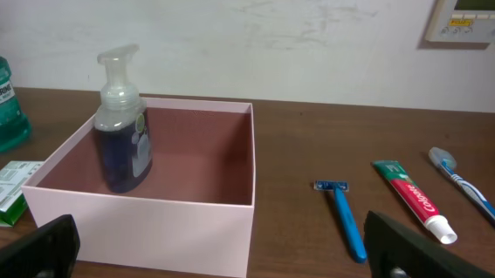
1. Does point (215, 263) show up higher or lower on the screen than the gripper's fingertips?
lower
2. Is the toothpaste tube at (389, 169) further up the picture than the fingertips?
yes
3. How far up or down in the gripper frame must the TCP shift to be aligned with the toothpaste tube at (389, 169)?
14.6cm down
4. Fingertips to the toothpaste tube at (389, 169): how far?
~38.5cm
